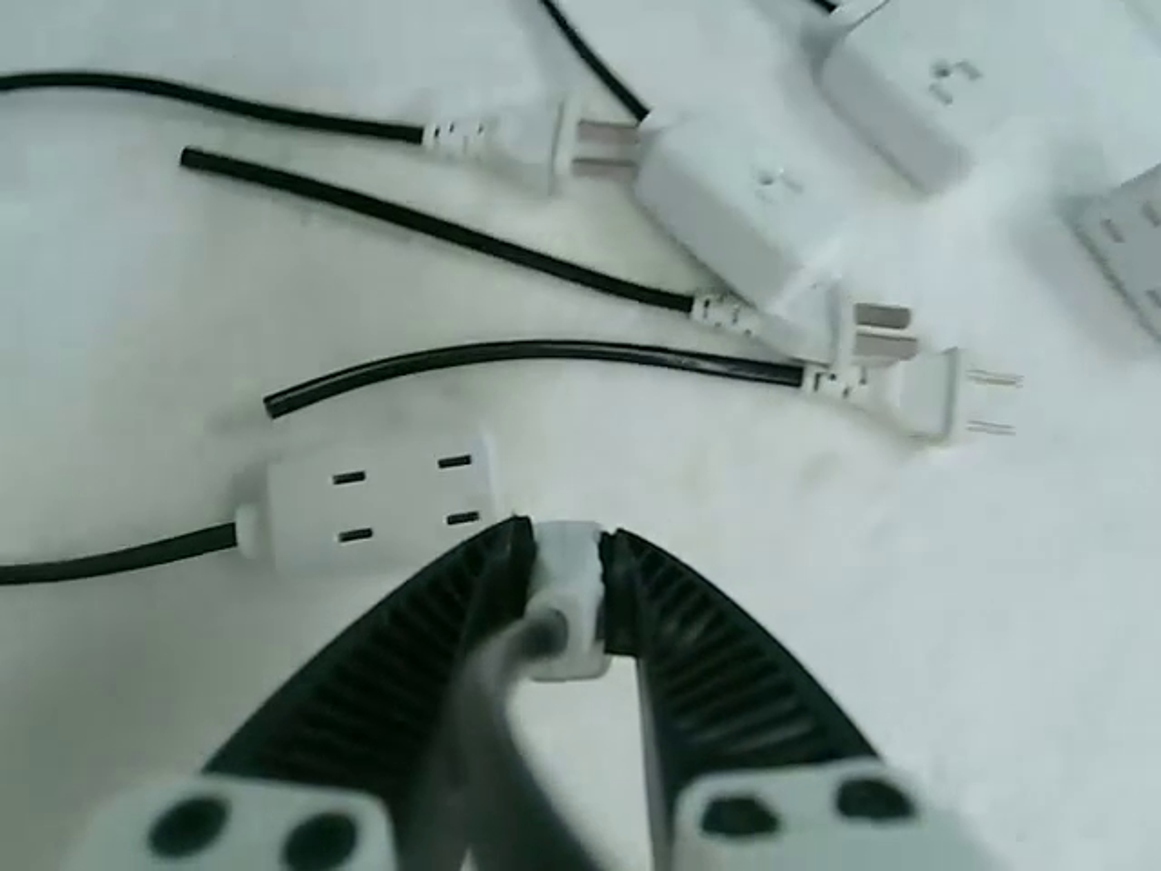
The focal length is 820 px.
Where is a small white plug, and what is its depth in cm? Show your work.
Location: (933, 398)
Edge pixels: (909, 359), (919, 440)
Size in the image = √((919 - 909)² + (440 - 359)²) = 82 px
Actual size ≈ 2.0 cm
Depth = focal length · actual size / size in the image = 820 · 2.0 / 82 = 20.0 cm
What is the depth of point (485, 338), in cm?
19.3
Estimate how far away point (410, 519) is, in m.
0.182
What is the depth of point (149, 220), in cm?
18.8
